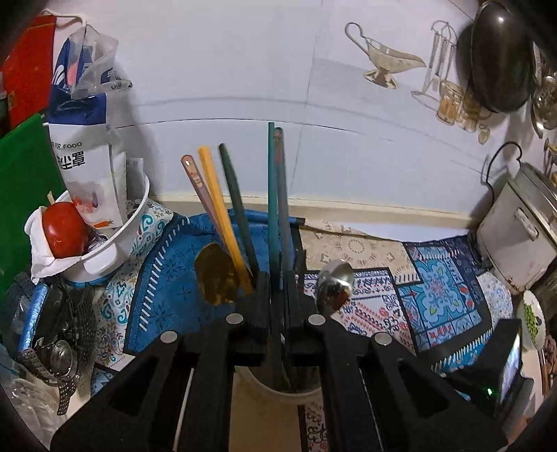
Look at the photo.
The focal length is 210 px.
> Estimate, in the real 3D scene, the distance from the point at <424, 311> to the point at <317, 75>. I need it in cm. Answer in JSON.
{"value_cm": 37.8}
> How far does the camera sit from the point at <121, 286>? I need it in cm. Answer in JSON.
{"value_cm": 22.1}
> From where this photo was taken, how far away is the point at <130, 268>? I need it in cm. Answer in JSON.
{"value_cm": 22.9}
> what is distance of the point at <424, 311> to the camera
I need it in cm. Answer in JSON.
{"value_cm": 26.3}
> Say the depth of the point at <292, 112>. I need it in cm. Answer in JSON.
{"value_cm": 25.6}
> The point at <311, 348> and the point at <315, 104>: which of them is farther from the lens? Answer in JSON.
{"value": "point at <315, 104>"}
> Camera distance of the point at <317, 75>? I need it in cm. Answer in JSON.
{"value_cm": 22.0}
